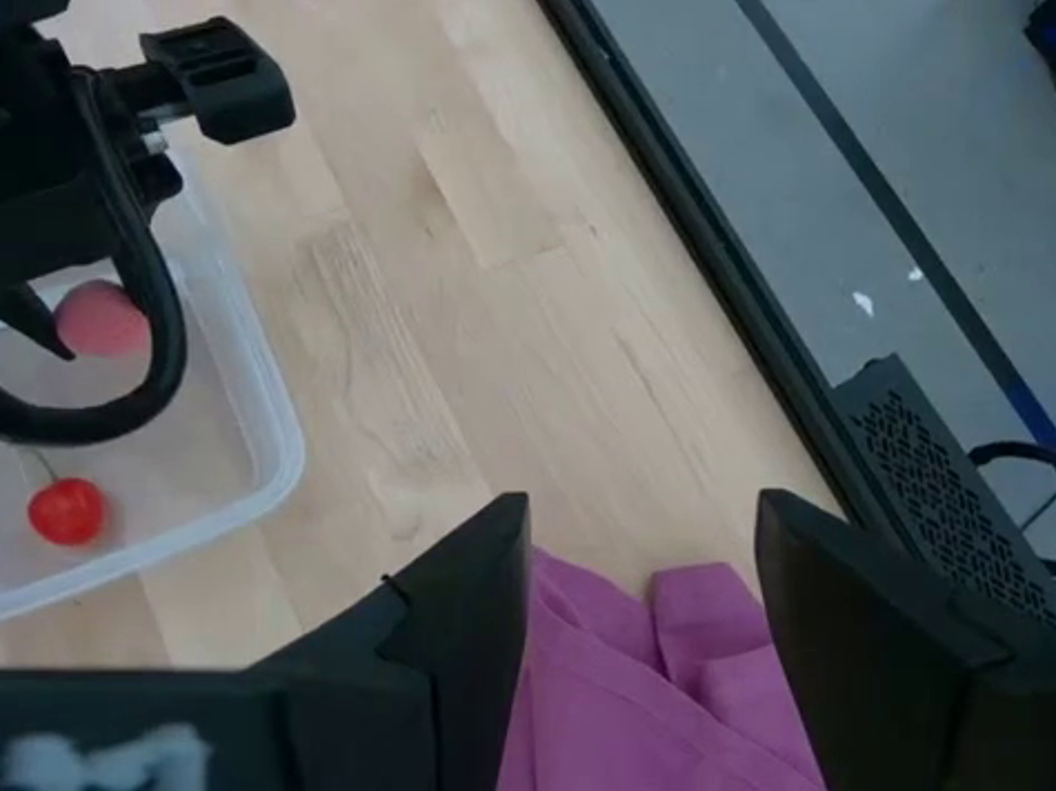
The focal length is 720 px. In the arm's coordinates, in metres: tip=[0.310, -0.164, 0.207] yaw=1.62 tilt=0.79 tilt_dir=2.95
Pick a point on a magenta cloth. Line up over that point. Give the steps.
Magenta cloth: at (654, 712)
Going straight down, the gripper lands at: (481, 635)
Offset right in the image ≈ 0.064 m
Offset up in the image ≈ -0.030 m
Image right, in the arm's axes = (cos(yaw), sin(yaw)) = (cos(1.62), sin(1.62)) = (-0.049, 0.999)
Image up, in the arm's axes = (-sin(yaw), cos(yaw)) = (-0.999, -0.049)
Move = offset right × image right + offset up × image up = 0.064 × (-0.049, 0.999) + (-0.030) × (-0.999, -0.049) = (0.027, 0.065) m
Goal = tip + move = (0.310, -0.164) + (0.027, 0.065) = (0.337, -0.099) m
Distance to move = √(0.027² + 0.065²) = 0.070 m
Lined up to begin with (within 0.02 m)? 0.070 ≥ 0.02, so no
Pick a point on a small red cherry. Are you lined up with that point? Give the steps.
Small red cherry: at (63, 512)
Going straight down, the gripper lands at: (481, 635)
Offset right in the image ≈ -0.158 m
Offset up in the image ≈ 0.037 m
Image right, in the arm's axes = (cos(yaw), sin(yaw)) = (cos(1.62), sin(1.62)) = (-0.049, 0.999)
Image up, in the arm's axes = (-sin(yaw), cos(yaw)) = (-0.999, -0.049)
Move = offset right × image right + offset up × image up = -0.158 × (-0.049, 0.999) + 0.037 × (-0.999, -0.049) = (-0.029, -0.160) m
Goal = tip + move = (0.310, -0.164) + (-0.029, -0.160) = (0.281, -0.324) m
Distance to move = √((-0.029)² + (-0.160)²) = 0.163 m
Lined up (within 0.02 m)? 0.163 ≥ 0.02, so no
